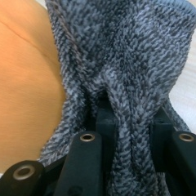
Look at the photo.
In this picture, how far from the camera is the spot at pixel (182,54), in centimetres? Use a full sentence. The camera sees the spot at pixel (182,54) at a depth of 7.6 centimetres.
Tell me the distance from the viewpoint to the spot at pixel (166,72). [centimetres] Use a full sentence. The spot at pixel (166,72) sits 7.4 centimetres from the camera.
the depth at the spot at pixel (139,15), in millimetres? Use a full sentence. The camera is separated from the spot at pixel (139,15) by 77 millimetres.
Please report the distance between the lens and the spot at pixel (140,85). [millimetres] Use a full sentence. The camera is separated from the spot at pixel (140,85) by 76 millimetres.
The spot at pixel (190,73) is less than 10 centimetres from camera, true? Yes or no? No.
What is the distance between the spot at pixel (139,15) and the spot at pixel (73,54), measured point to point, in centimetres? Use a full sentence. The Euclidean distance from the spot at pixel (139,15) to the spot at pixel (73,54) measures 3.4 centimetres.
